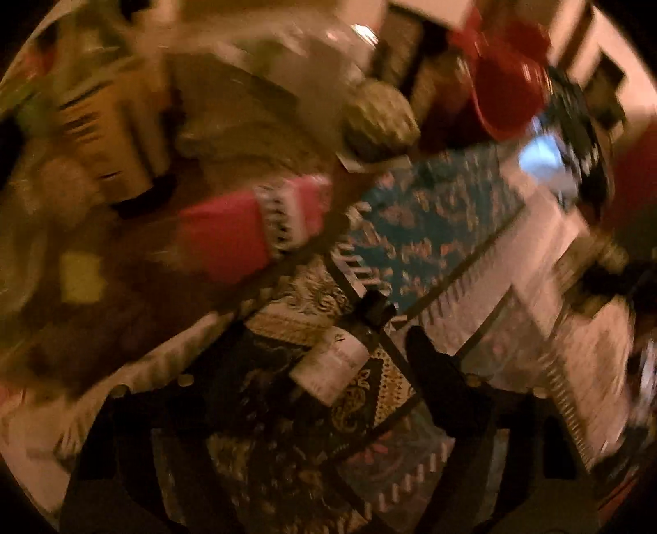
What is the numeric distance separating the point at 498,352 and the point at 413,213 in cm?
12.5

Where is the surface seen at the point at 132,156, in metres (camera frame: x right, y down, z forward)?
(-0.118, -0.066, 0.108)

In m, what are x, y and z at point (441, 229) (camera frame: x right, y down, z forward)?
(0.089, -0.029, 0.186)

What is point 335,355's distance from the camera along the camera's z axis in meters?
0.120

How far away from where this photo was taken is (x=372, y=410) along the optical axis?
4.81 inches

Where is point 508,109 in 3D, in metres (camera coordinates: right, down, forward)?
(0.193, -0.167, 0.180)

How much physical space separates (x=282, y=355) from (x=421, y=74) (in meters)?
0.280

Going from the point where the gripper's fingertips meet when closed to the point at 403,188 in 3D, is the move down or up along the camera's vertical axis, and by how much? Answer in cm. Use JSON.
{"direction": "up", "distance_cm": 9.5}

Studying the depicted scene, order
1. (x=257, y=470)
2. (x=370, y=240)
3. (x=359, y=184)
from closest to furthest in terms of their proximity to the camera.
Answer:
(x=257, y=470)
(x=370, y=240)
(x=359, y=184)

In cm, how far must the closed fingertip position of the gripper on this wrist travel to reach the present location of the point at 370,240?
7.0

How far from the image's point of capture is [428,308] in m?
0.155

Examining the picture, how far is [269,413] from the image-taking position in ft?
0.377

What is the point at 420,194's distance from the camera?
193mm

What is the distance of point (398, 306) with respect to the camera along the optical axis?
15.2 cm

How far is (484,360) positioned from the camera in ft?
0.466

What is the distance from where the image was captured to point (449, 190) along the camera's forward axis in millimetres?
206

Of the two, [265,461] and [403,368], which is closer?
[265,461]

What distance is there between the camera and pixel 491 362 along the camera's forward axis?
0.142 meters

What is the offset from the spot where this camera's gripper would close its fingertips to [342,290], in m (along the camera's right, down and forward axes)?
(0.008, -0.020, 0.021)

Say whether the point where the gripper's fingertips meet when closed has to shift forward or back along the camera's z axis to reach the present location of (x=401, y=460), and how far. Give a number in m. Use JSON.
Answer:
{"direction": "back", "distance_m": 0.021}

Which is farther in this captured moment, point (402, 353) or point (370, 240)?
point (370, 240)

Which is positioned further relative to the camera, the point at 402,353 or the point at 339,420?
the point at 402,353

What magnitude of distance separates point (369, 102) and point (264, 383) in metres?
0.223

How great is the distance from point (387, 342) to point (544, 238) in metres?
0.237

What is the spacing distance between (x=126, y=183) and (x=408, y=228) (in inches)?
7.85

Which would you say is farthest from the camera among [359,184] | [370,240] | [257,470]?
[359,184]

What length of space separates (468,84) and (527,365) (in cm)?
26.0
